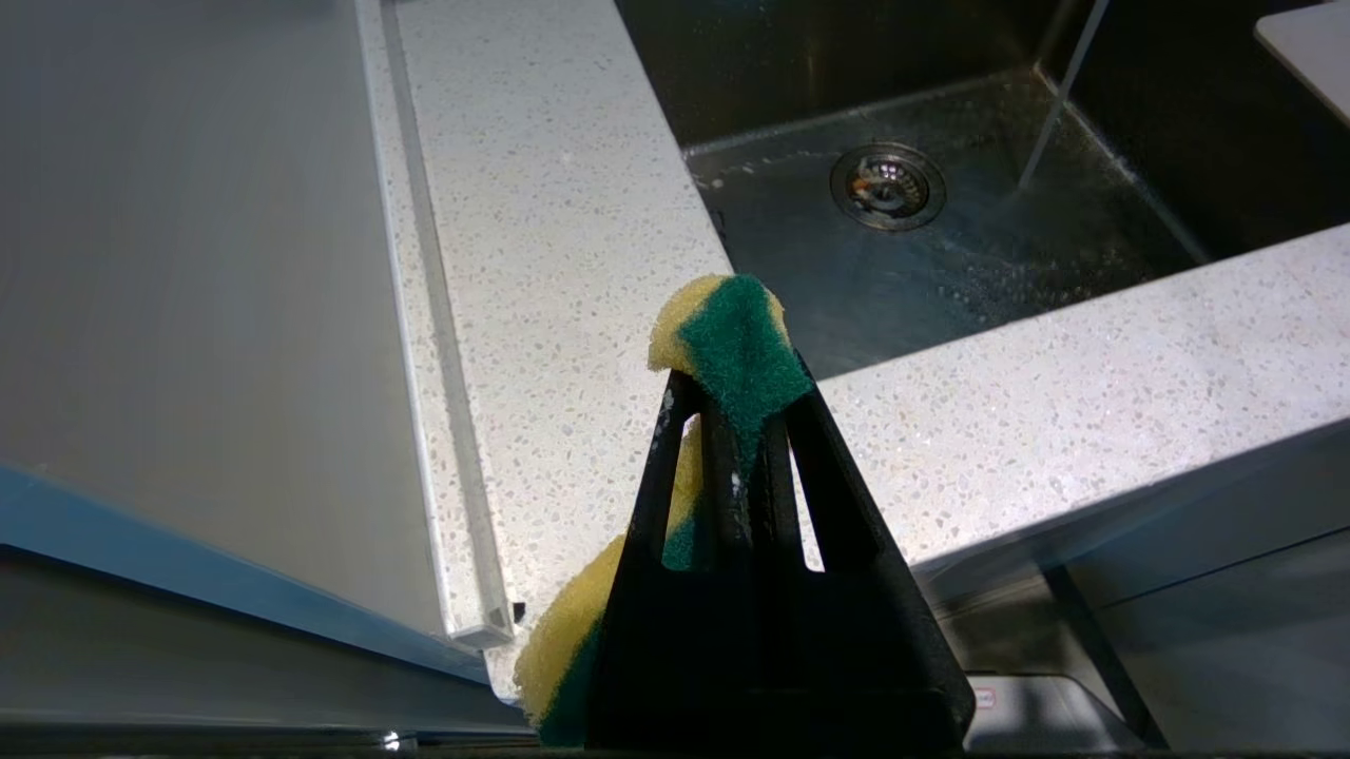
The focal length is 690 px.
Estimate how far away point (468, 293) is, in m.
0.378
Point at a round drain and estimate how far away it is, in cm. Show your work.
Pixel: (888, 188)
Edge pixels: (831, 186), (944, 186)
Size in the image = 944 - 831 = 113 px
True size ~ 11.3 cm
Distance = focal length * true size / size in the image = 690 * 11.3 / 113 = 69.0 cm
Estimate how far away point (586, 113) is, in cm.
45.2
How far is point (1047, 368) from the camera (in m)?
0.332
